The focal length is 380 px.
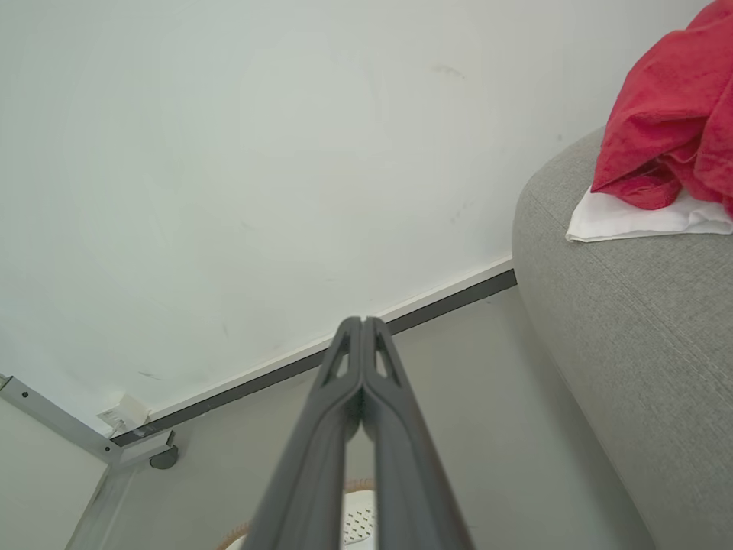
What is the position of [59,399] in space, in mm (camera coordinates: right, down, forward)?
(-828, 335, 960)

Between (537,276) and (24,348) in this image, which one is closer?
(537,276)

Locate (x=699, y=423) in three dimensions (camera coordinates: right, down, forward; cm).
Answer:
(18.0, 8.0, 18.8)

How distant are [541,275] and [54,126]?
764 millimetres

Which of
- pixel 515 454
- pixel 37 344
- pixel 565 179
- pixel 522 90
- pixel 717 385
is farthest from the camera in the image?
pixel 37 344

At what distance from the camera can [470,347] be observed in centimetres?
71.4

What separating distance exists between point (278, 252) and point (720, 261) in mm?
649

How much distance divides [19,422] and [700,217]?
113.2cm

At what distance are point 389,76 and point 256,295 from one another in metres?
0.480

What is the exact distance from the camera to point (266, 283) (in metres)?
0.772

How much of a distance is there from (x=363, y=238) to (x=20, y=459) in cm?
83.6

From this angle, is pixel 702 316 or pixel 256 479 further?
pixel 256 479

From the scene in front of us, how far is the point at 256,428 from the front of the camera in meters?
0.830

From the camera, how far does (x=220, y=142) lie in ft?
2.061

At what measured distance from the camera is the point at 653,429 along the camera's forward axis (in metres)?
0.220

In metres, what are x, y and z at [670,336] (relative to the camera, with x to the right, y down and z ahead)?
(0.182, 0.037, 0.216)

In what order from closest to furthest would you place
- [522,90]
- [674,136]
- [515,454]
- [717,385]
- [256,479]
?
1. [717,385]
2. [674,136]
3. [515,454]
4. [522,90]
5. [256,479]

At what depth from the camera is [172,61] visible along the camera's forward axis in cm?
56.7

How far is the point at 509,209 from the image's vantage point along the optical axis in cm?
69.3

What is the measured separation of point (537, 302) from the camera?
1.344 feet

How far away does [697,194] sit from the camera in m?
0.231

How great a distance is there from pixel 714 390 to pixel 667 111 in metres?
0.162

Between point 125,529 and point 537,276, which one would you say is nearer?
point 537,276
